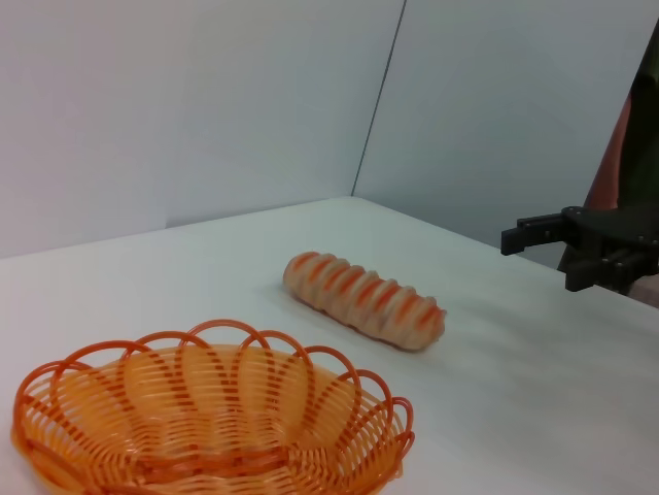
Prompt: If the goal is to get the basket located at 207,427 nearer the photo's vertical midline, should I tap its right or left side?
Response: left

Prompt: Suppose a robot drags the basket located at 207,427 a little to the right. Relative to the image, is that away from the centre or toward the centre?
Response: toward the centre

